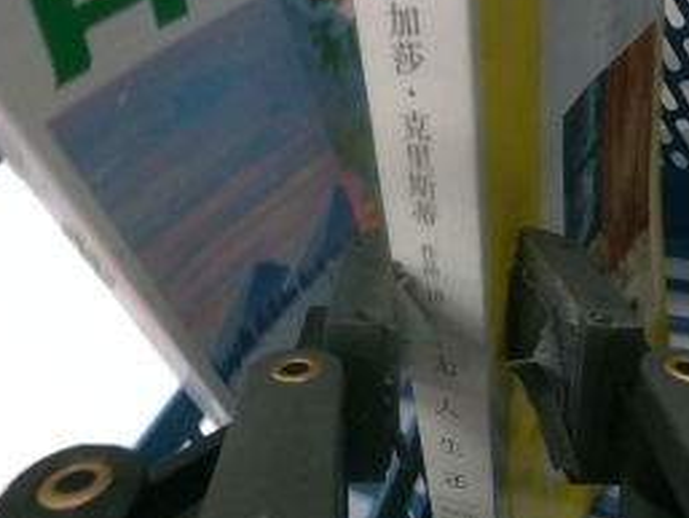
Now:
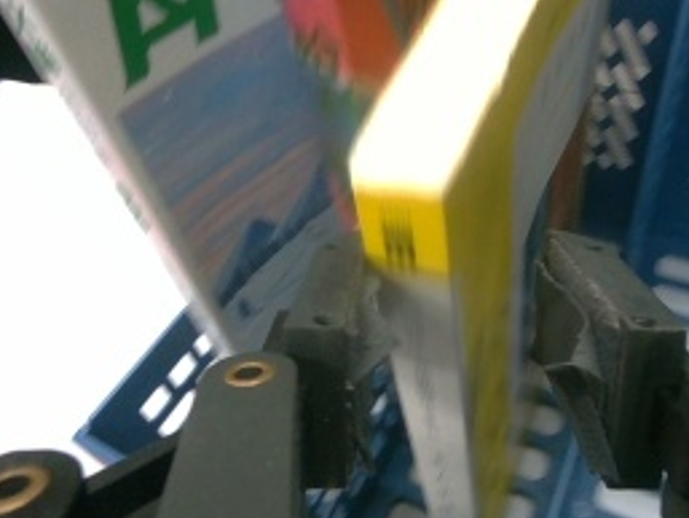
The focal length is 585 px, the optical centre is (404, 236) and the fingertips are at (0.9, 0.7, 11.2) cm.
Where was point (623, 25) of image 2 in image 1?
out of view
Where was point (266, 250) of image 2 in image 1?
[278, 303]
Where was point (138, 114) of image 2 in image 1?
[78, 123]
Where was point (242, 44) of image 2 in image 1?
[221, 30]
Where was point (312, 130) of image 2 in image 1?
[324, 144]
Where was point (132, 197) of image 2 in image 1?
[85, 241]
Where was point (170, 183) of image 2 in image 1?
[137, 220]
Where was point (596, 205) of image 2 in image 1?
[679, 215]
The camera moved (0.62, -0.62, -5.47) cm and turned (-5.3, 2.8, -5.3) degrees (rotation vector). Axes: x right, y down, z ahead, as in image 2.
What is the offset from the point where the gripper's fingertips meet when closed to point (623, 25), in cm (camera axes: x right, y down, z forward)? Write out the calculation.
In image 1: out of view, so can't triangulate
Depth by eye ≈ 27.3 cm
Right of the camera = (x − centre x) × depth ÷ focal length = (623 − 404) × 27.3 ÷ 585 = 10.2 cm
Down from the camera = (y − centre y) × depth ÷ focal length = (25 − 236) × 27.3 ÷ 585 = -9.8 cm
Offset = (right, down, depth) − fingertips = (10.2, -9.8, 27.3) − (0.9, 0.7, 11.2) = (9.3, -10.5, 16.1) cm
Would the fingertips close on that exact spot? no
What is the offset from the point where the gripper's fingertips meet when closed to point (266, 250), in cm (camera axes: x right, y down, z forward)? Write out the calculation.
In image 1: (278, 303)
Lens distortion: small
Corrected for the turn = (278, 303) rotated by (5.3, -2.8, 5.3) degrees = (245, 236)
Disparity in x = 245 − 266 = -21 px
Pixels from centre = 245 − 404 = -159 px
Depth = (focal length × move right − pixels from centre × move ahead) ÷ disparity = (585 × 0.62 − (-159) × (-5.47)) ÷ (-21) = (362.7 − 869.73) ÷ (-21) = -507.03 ÷ (-21) = 24.1 cm
Right of the camera = (x − centre x) × depth ÷ focal length = (266 − 404) × 24.1 ÷ 585 = -5.7 cm
Down from the camera = (y − centre y) × depth ÷ focal length = (250 − 236) × 24.1 ÷ 585 = 0.6 cm
Offset = (right, down, depth) − fingertips = (-5.7, 0.6, 24.1) − (0.9, 0.7, 11.2) = (-6.6, -0.1, 12.9) cm
Would the fingertips close on that exact spot? no
